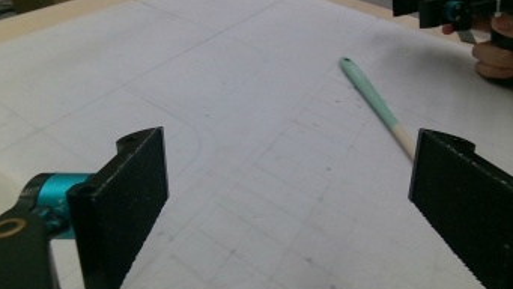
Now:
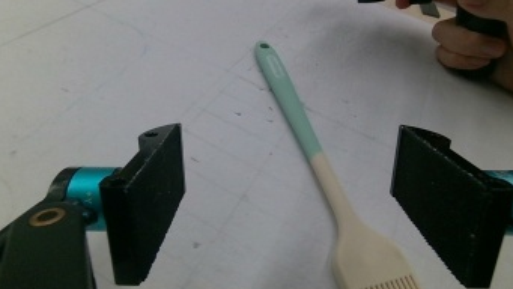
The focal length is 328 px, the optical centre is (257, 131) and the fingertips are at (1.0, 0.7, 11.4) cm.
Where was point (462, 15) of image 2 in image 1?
[495, 38]
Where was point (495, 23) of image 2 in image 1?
out of view
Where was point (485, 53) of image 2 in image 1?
out of view
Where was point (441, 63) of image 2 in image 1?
[480, 75]
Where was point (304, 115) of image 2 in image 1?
[383, 103]
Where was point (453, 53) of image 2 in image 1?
[489, 66]
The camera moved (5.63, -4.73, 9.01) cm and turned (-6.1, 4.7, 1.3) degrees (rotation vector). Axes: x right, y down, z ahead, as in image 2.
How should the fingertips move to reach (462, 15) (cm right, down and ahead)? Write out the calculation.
In image 1: (495, 38)
Lens distortion: small
With the camera's turn undone = (495, 38) rotated by (6.1, -4.7, -1.3) degrees = (461, 0)
Shift in y = 0 - 15 = -15 px
Pixels from centre = 0 - 131 = -131 px
Depth = (focal length * move down - pixels from centre * move ahead) / shift = (328 * (-4.73) - (-131) * 9.01) / (-15) = (-1551.44 - (-1180.31)) / (-15) = -371.13 / (-15) = 24.7 cm
Right of the camera: about 15.6 cm
Down from the camera: about -8.8 cm
From the fingertips = (right, down, depth) - fingertips = (15.6, -8.8, 24.7) - (1.0, 0.7, 11.4) = (14.6, -9.5, 13.3) cm
Between the fingers? no
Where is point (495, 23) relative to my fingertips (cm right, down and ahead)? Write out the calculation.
In image 1: out of view, so can't triangulate
Estimated depth: about 23.2 cm
Right of the camera: about 17.1 cm
Down from the camera: about -7.7 cm
From the fingertips = (right, down, depth) - fingertips = (17.1, -7.7, 23.2) - (1.0, 0.7, 11.4) = (16.1, -8.4, 11.8) cm
Between the fingers? no
